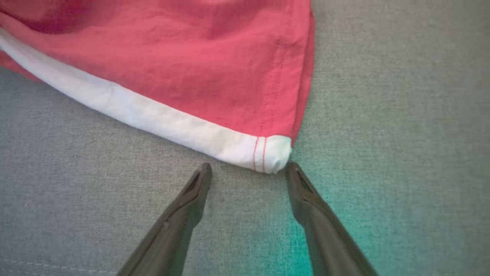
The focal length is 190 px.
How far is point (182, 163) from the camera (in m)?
0.105
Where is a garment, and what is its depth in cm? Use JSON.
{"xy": [193, 68], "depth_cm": 10.6}
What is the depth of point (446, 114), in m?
0.104
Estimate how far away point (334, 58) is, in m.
0.121
